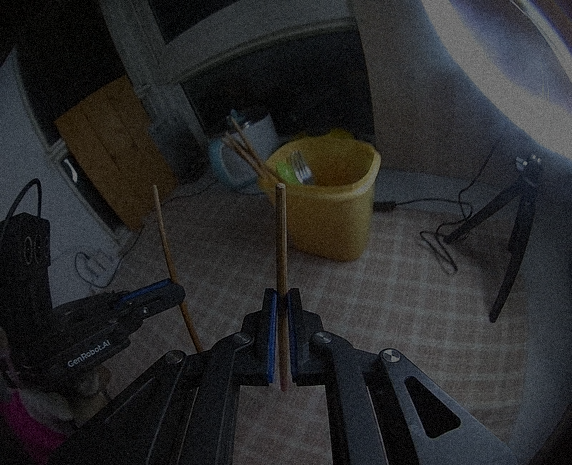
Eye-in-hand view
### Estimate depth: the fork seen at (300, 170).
31.5 centimeters

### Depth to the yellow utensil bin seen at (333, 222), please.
25.0 centimeters

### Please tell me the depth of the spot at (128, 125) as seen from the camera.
47.6 centimeters

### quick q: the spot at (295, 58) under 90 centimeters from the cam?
yes

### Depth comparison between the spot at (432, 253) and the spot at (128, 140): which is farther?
the spot at (128, 140)

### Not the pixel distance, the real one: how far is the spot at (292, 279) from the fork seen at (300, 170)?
16.2 centimeters

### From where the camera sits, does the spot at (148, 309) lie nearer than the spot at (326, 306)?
yes

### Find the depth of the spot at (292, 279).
31.8 centimeters

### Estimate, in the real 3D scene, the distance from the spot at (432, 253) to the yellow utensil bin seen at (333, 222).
17.2 centimeters

